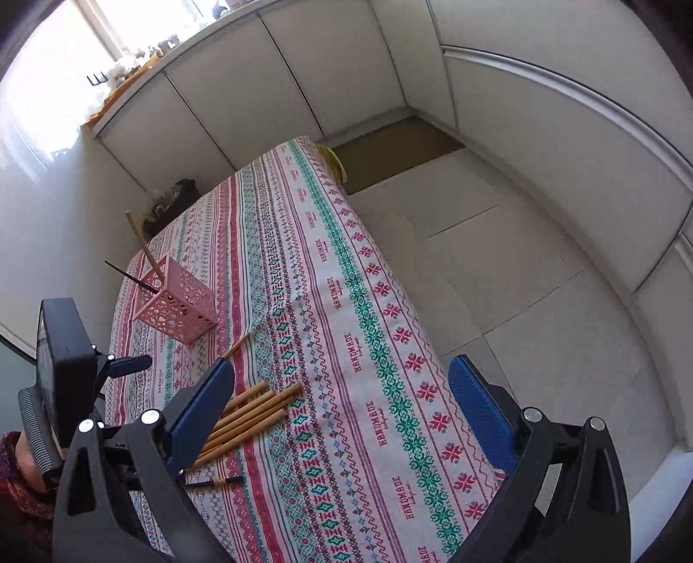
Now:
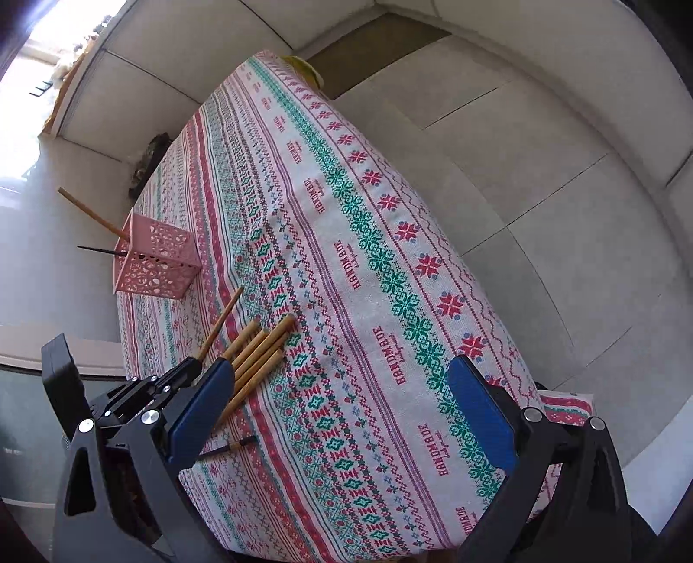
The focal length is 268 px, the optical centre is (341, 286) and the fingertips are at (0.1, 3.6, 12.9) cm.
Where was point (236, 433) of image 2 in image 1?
[222, 472]
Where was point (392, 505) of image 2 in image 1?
[362, 544]
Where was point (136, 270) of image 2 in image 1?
[161, 307]
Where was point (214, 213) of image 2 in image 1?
[238, 280]
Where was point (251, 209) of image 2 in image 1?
[275, 289]
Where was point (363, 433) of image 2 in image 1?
[346, 481]
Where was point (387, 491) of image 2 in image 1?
[360, 531]
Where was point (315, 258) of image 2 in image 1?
[327, 343]
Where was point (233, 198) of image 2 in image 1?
[258, 273]
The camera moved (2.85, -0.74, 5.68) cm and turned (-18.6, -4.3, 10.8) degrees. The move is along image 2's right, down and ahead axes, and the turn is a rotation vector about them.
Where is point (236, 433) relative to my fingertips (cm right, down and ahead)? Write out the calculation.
Same point in image 1: (222, 472)
Lens distortion: too large to triangulate
Depth ≈ 22.4 cm
Right of the camera ≈ -10.6 cm
Down from the camera ≈ 14.8 cm
From the fingertips = (right, down, depth) − fingertips = (-10.6, 14.8, 22.4) − (0.1, 3.6, 12.9) = (-10.7, 11.2, 9.5) cm
Would closing now pinch that exact spot? no
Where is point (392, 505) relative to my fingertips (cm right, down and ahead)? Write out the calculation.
Same point in image 1: (362, 544)
Lens distortion: too large to triangulate
Depth ≈ 14.0 cm
Right of the camera ≈ 3.6 cm
Down from the camera ≈ 15.7 cm
From the fingertips = (right, down, depth) − fingertips = (3.6, 15.7, 14.0) − (0.1, 3.6, 12.9) = (3.5, 12.1, 1.1) cm
Would closing now pinch that exact spot? no
